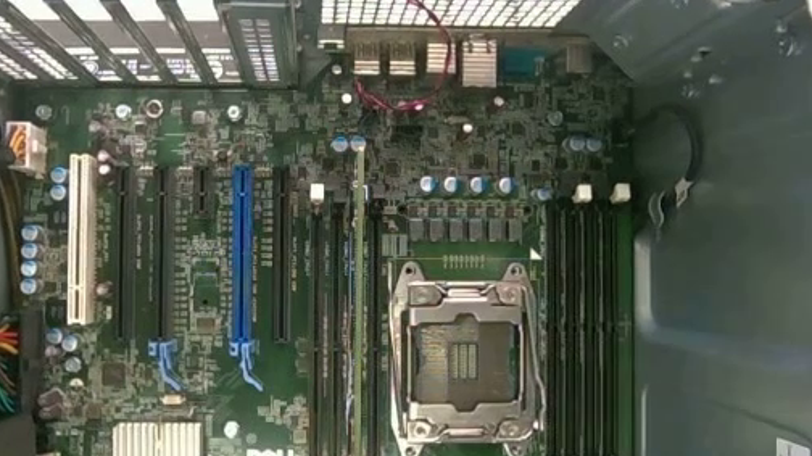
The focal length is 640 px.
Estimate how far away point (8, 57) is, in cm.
28.7
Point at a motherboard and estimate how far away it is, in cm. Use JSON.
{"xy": [287, 282], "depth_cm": 33.1}
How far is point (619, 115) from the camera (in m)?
0.339
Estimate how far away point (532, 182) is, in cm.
33.7
